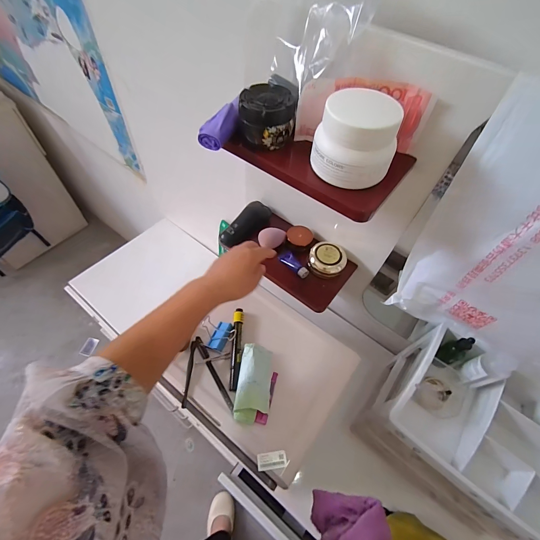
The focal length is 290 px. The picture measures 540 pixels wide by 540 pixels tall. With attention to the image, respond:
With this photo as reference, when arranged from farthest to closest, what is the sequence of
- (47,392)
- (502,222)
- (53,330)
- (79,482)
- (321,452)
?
(53,330), (321,452), (502,222), (47,392), (79,482)

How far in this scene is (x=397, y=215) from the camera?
45.0cm

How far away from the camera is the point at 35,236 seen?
1579 millimetres

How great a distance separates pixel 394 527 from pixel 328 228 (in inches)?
21.49

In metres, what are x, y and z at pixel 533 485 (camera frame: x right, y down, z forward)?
(0.364, 0.297, 0.402)

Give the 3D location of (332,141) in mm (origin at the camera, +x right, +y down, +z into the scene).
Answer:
(65, -135, 306)

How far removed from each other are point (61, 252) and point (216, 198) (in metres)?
1.242

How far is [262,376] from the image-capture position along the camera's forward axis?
453 mm

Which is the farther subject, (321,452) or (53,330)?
(53,330)

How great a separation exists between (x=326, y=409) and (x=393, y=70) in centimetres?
46.4

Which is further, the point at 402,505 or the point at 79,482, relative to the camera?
the point at 402,505

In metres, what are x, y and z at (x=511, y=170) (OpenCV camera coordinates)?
(0.253, -0.104, 0.305)

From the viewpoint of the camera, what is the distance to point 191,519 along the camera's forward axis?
3.457 feet

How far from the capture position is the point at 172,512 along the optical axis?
106.2cm

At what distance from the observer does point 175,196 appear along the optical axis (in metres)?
1.084

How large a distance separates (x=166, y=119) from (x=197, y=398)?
843 millimetres

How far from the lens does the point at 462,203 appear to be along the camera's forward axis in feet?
1.164

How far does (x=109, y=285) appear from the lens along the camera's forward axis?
1.032 m

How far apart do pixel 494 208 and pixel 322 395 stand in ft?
1.144

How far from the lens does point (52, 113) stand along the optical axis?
1203 millimetres

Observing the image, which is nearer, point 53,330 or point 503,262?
point 503,262

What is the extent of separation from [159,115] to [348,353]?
0.879 m

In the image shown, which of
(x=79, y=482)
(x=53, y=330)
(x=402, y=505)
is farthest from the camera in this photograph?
(x=53, y=330)
